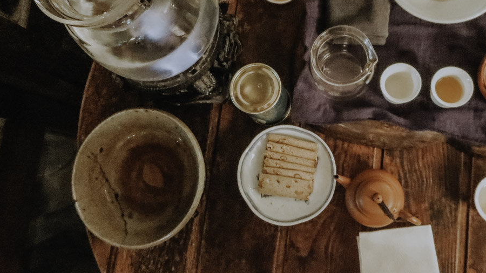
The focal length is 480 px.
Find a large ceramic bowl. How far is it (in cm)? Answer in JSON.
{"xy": [138, 178], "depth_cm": 68.1}
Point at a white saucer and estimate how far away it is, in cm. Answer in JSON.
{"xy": [446, 7], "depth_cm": 63.3}
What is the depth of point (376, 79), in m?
0.642
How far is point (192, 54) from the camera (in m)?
0.602
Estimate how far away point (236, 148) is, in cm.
70.0
